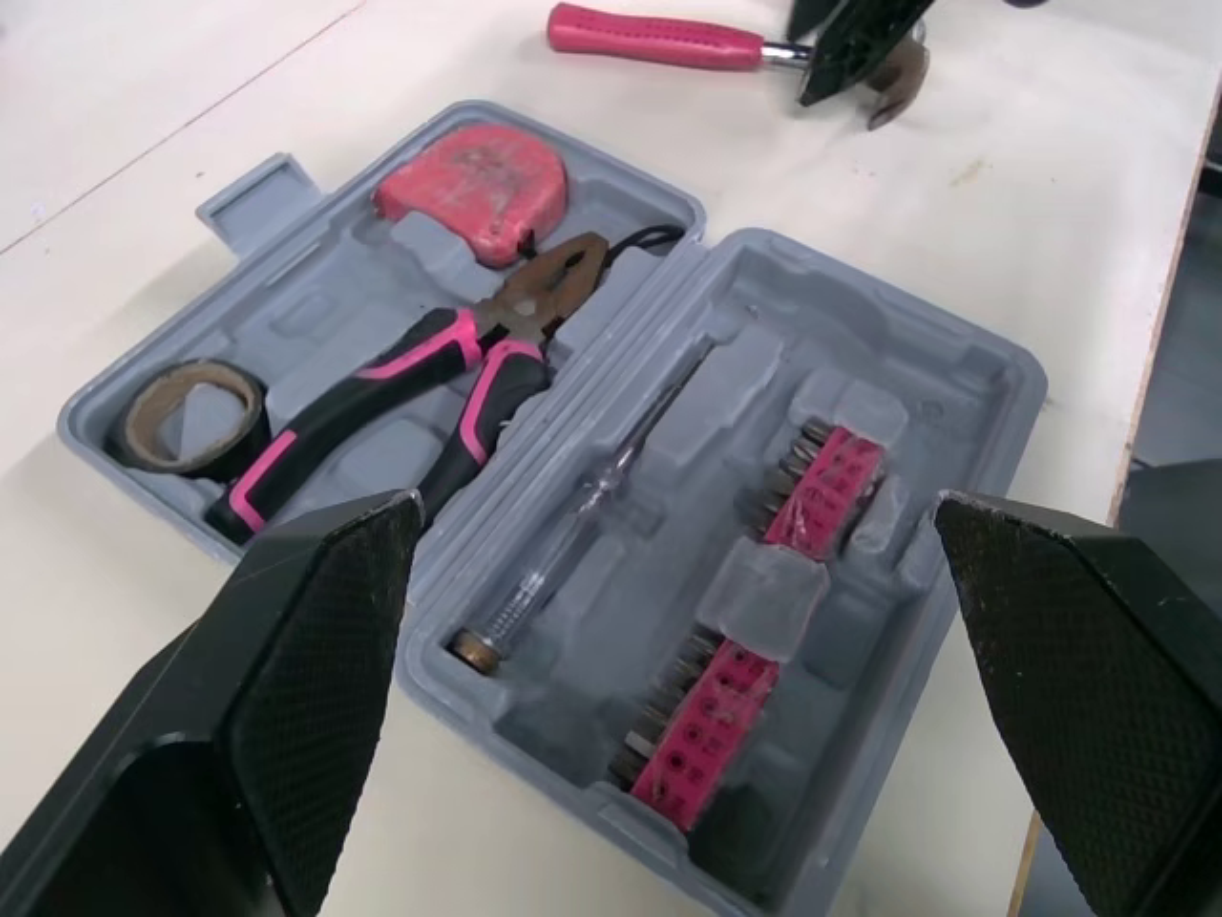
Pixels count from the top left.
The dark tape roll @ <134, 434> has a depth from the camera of 225 mm.
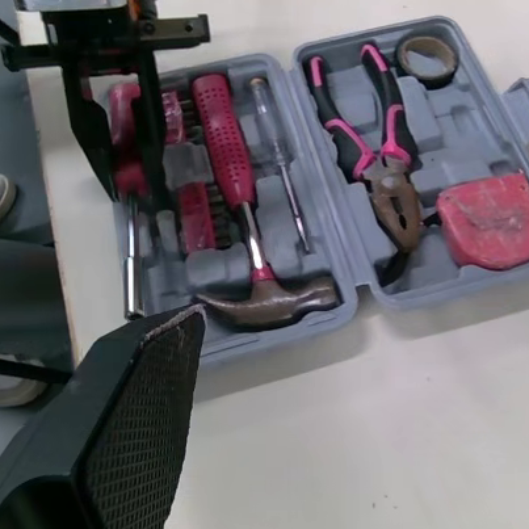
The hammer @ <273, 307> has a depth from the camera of 276 mm.
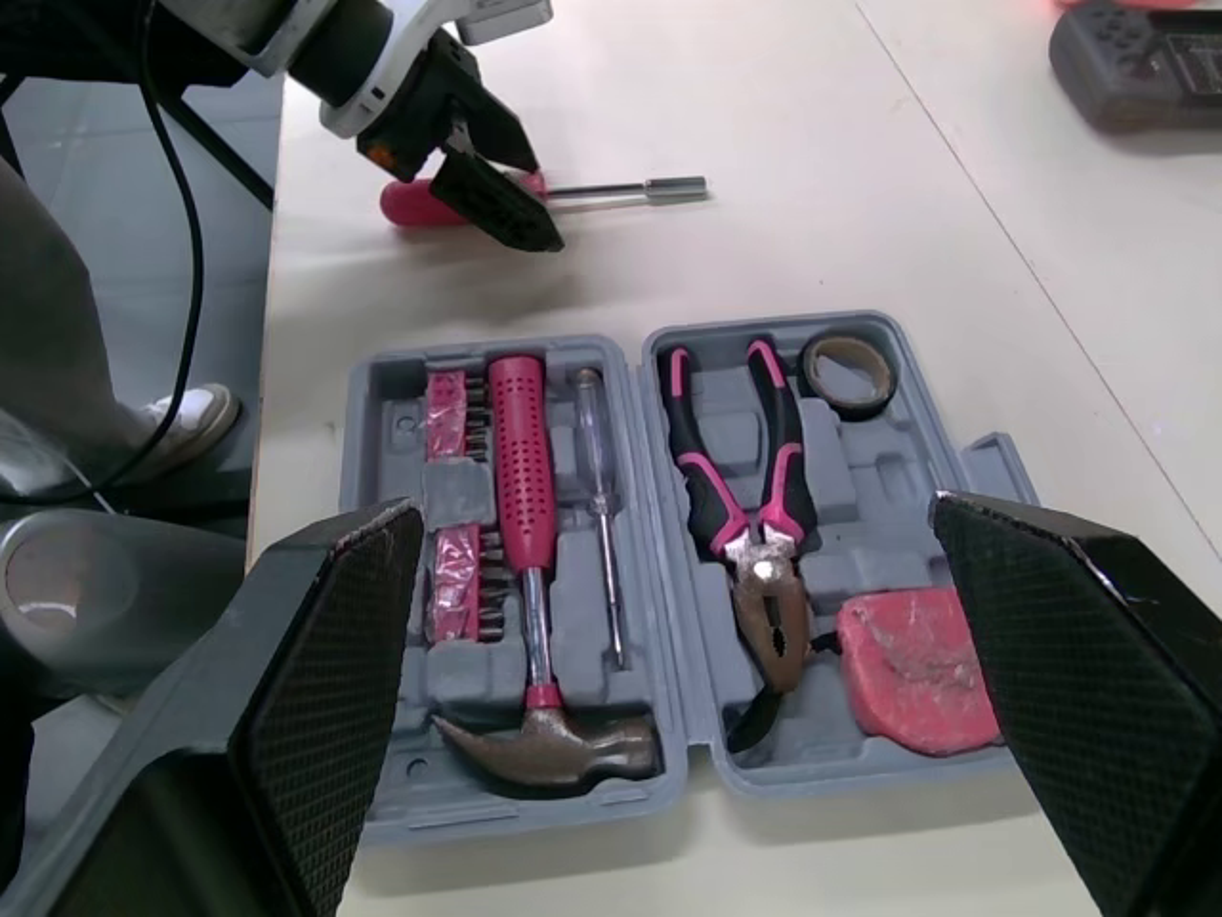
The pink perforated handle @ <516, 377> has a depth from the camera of 330 mm.
